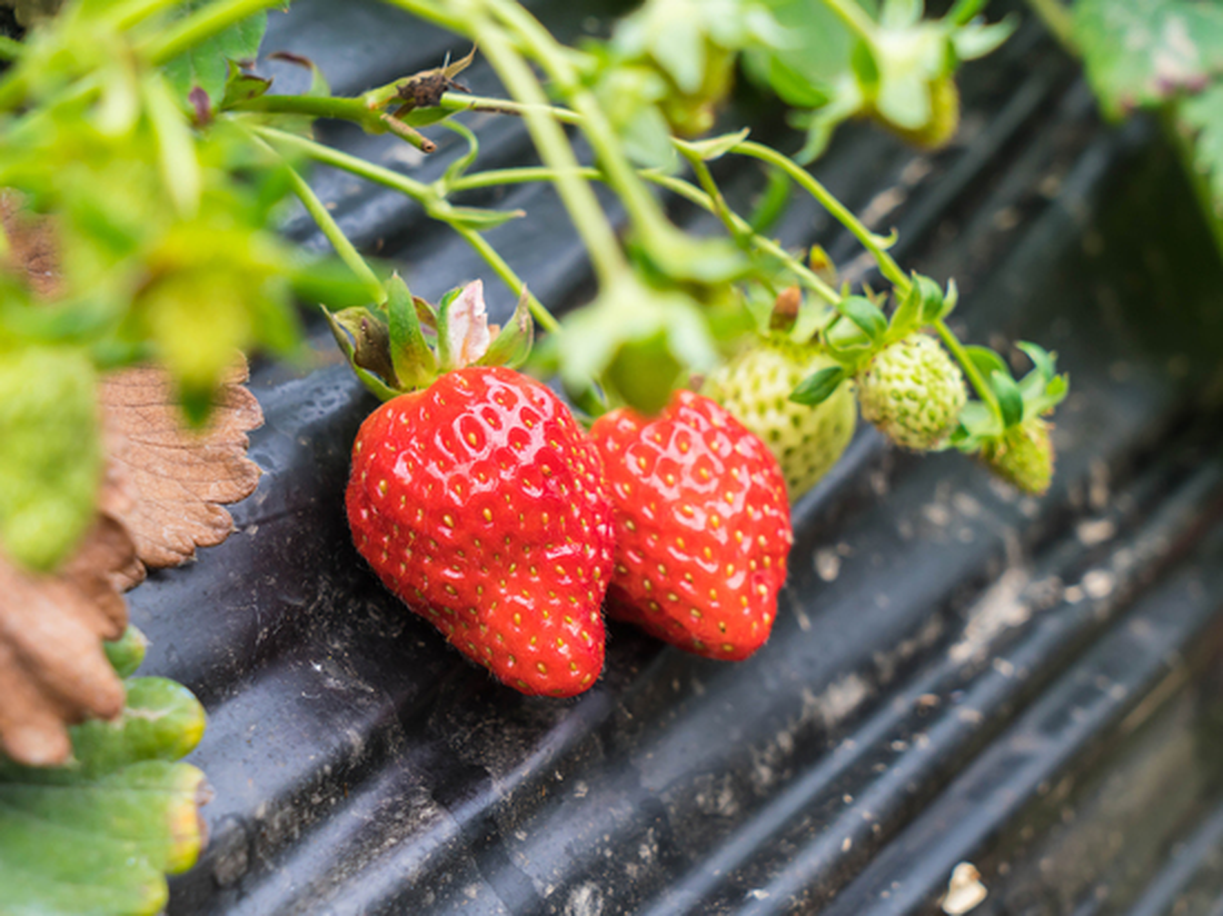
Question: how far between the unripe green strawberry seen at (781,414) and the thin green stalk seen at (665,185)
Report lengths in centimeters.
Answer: 3.5cm

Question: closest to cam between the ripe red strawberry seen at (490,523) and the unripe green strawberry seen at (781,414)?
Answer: the ripe red strawberry

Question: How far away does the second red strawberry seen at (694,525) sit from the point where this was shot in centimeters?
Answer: 17.1cm

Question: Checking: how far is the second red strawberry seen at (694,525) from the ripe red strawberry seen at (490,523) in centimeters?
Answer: 2.7cm

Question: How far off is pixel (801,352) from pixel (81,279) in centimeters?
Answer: 10.9cm

